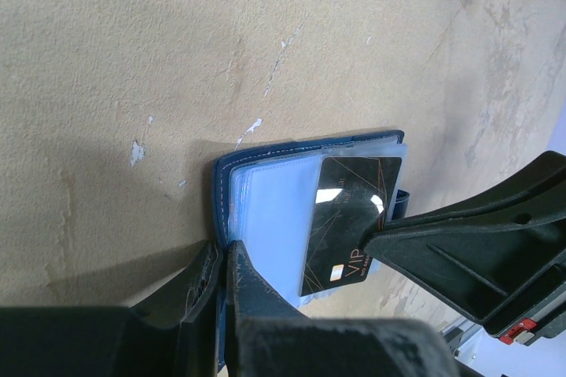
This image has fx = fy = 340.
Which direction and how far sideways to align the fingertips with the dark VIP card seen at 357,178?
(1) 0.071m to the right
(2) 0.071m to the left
1
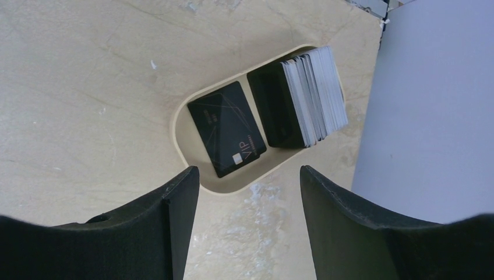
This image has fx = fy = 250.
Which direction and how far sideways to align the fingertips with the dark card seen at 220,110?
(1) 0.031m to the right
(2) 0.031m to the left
2
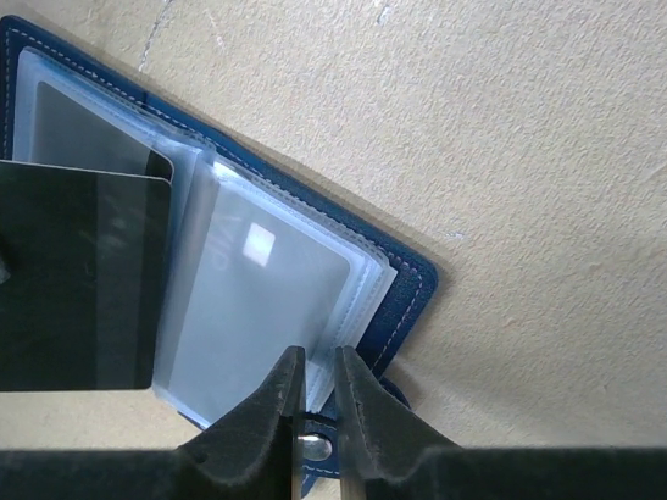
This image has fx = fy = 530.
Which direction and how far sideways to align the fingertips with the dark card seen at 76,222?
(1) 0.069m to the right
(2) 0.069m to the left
2
